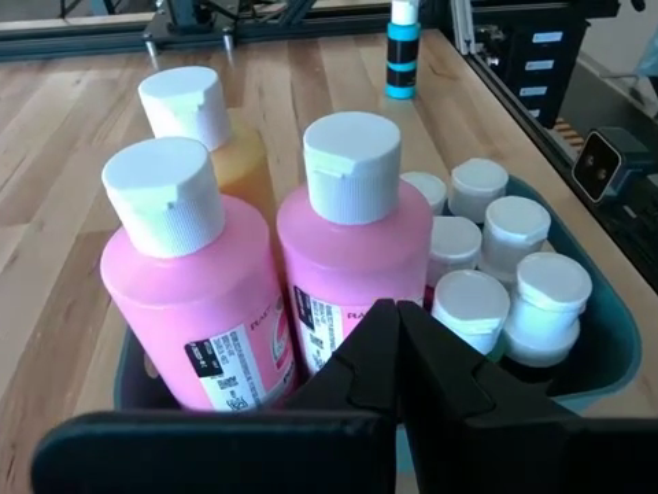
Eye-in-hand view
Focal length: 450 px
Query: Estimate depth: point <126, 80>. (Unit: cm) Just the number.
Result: 57.4
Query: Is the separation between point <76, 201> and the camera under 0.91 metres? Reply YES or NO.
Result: YES.
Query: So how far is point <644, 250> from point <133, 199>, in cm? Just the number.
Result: 32.8
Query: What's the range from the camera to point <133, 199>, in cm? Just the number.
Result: 10.8
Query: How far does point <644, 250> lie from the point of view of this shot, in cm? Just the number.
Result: 29.7
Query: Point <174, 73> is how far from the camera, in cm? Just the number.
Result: 14.5
